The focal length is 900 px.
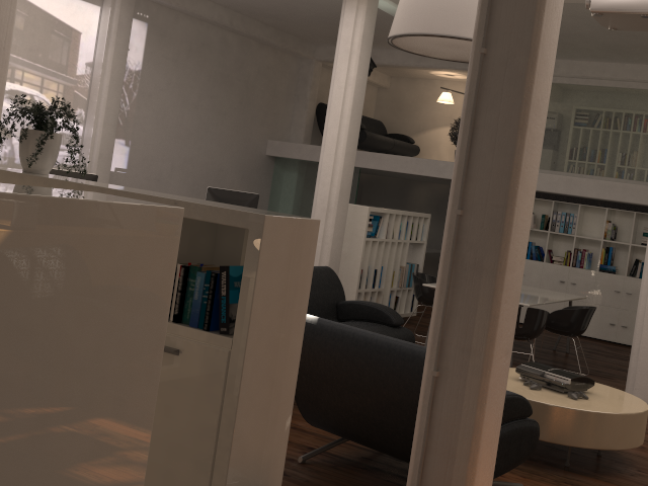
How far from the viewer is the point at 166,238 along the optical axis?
12.7ft

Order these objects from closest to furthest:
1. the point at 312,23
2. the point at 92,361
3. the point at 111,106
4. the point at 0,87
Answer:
the point at 92,361 → the point at 0,87 → the point at 111,106 → the point at 312,23

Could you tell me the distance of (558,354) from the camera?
47.0ft

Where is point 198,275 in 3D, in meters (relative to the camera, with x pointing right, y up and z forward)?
(-0.65, -0.17, 4.70)

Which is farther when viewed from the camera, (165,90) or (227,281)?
(165,90)

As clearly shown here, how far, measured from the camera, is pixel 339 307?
10916 mm

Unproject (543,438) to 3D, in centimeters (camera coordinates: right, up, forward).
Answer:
(184, -164, 759)

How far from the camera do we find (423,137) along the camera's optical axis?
23.5 metres

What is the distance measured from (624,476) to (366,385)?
9.68 feet

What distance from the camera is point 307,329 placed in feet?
21.8

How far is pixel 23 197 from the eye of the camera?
3.17 m

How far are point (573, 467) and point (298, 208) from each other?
12933 millimetres

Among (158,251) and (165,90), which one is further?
(165,90)

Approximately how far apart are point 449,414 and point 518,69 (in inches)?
79.8

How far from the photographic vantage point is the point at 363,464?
23.3ft

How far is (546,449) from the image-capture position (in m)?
8.35

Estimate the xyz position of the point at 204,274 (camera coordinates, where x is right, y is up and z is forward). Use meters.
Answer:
(-0.62, -0.16, 4.68)

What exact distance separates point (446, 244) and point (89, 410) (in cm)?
241

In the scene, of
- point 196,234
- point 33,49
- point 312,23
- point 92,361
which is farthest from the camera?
point 312,23

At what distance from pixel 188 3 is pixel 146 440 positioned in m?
13.9

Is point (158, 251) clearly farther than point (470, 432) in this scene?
No

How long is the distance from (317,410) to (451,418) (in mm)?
1748

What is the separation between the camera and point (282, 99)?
20421 millimetres
